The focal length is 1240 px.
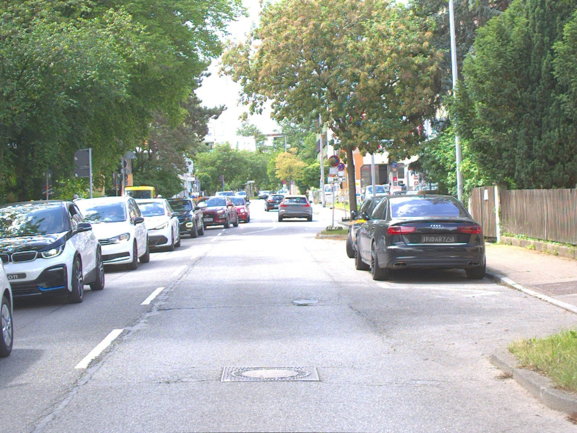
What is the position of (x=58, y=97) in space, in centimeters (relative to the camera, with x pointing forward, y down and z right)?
(4273, -409, -798)

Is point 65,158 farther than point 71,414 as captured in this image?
Yes

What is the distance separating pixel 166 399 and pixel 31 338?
5184 mm

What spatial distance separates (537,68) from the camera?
1144 inches

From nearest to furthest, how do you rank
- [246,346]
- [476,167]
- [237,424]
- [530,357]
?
[237,424]
[530,357]
[246,346]
[476,167]

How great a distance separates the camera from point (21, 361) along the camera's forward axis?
39.2 ft

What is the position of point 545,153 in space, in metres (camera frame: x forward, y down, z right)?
(28.75, -1.44, 5.96)

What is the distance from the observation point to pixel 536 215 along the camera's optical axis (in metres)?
27.7

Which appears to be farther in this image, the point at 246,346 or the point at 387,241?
the point at 387,241

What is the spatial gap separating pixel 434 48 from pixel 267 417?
30910mm

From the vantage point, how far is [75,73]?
3989 centimetres

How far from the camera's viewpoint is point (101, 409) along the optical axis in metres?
8.90

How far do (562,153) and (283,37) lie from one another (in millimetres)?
13449

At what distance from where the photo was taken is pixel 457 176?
3725 centimetres

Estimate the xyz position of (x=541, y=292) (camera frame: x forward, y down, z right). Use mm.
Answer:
(18430, 1119, 3756)

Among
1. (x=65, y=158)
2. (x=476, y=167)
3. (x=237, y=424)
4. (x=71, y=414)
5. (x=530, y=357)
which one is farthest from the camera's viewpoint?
(x=65, y=158)

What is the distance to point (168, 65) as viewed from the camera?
162ft

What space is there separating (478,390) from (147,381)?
9.10 ft

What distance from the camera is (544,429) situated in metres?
7.88

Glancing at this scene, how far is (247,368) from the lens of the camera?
10.8 meters

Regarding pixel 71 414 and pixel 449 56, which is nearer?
pixel 71 414

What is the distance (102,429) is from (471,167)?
89.9ft

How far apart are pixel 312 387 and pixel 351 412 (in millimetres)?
1123
